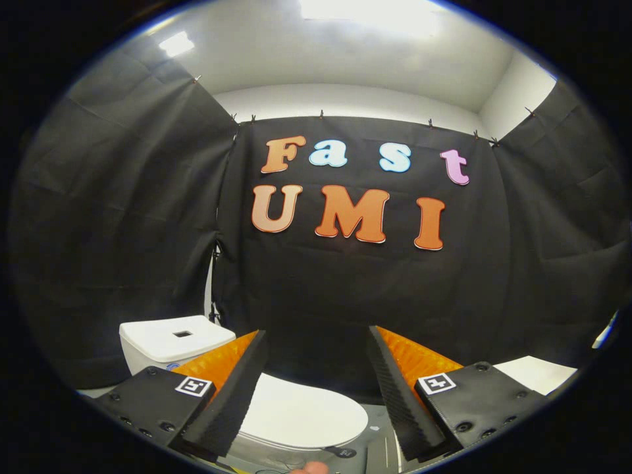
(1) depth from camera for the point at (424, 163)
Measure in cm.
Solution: That's 109.8 centimeters.
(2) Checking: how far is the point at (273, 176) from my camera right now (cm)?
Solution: It's roughly 130.6 centimeters from the lens.
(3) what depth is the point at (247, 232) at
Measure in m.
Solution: Around 1.290 meters.
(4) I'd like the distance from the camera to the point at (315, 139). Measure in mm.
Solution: Depth: 1298 millimeters.
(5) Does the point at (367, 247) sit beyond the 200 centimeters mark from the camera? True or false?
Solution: False.
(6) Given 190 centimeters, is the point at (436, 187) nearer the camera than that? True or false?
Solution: True.
